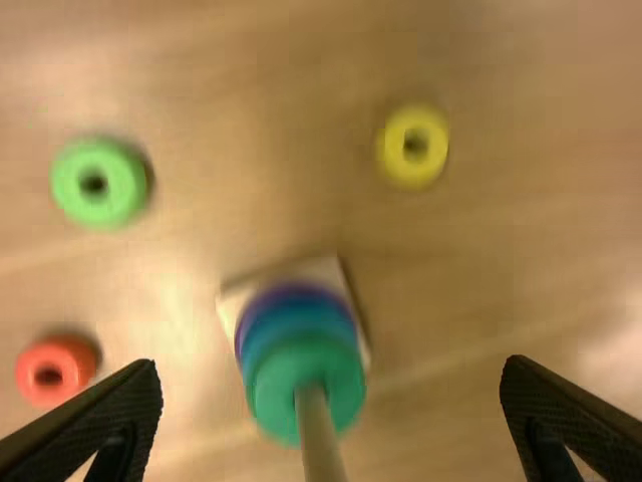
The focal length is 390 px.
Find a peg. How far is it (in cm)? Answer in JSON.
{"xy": [319, 437], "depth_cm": 14.8}
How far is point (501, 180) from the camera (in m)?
0.287
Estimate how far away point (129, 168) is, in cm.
23.2
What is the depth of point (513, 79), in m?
0.277
